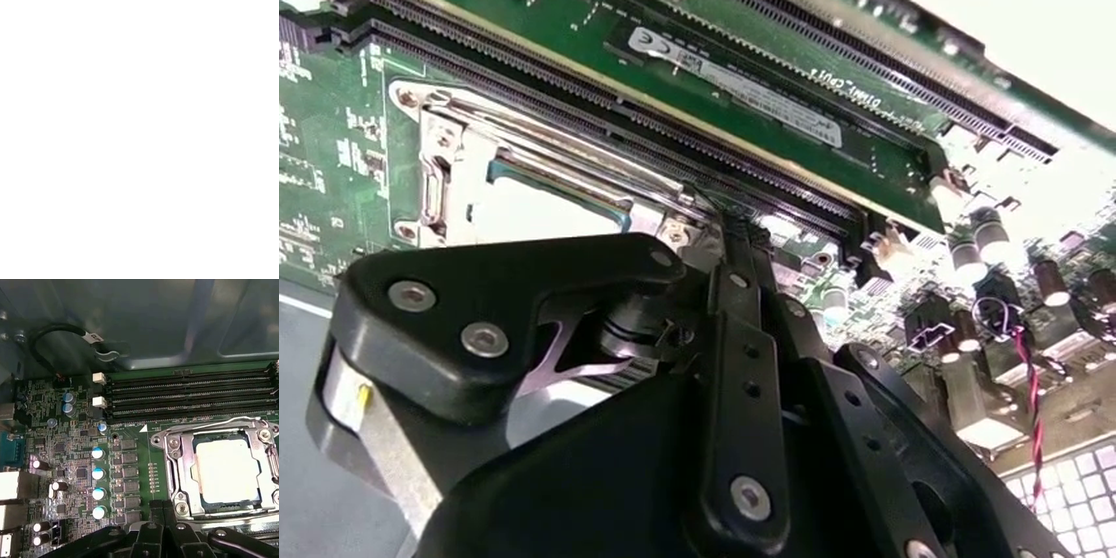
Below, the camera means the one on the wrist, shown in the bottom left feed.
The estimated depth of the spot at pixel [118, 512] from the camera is 16.2 cm.
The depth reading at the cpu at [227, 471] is 16.1 cm.
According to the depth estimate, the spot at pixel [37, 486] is 17.0 cm from the camera.
